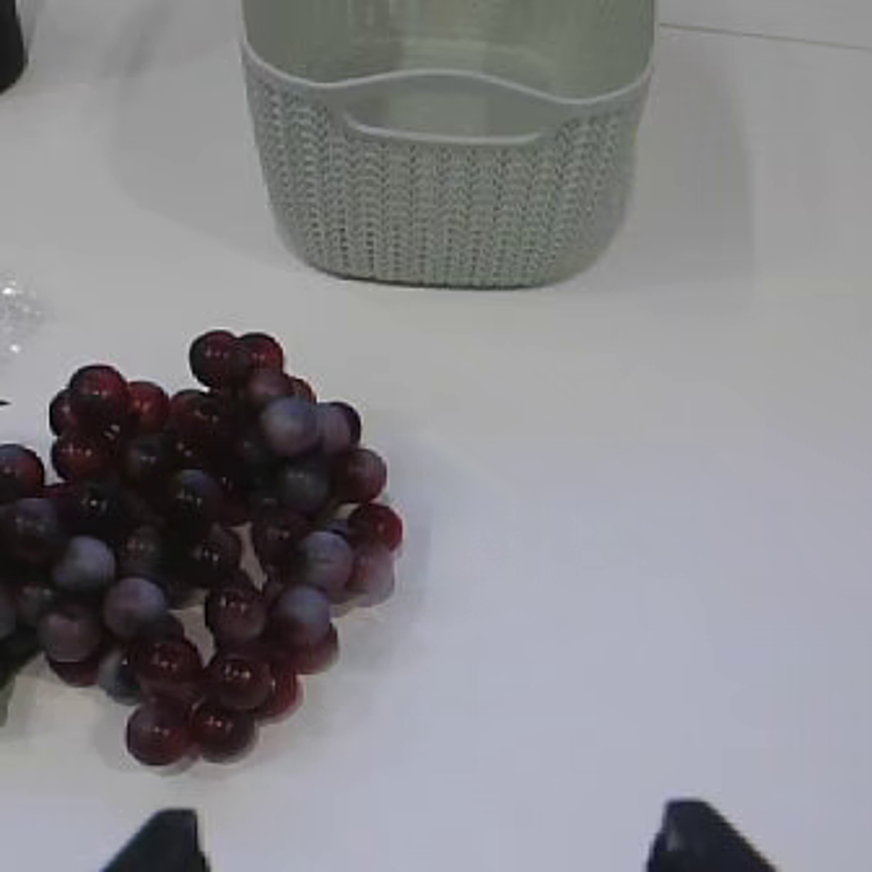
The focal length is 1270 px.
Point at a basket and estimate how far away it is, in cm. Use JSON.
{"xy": [445, 157], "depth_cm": 44.9}
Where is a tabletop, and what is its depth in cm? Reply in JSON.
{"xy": [847, 465], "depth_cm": 46.0}
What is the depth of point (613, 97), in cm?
43.6
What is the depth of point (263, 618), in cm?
36.9
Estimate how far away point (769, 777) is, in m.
0.38
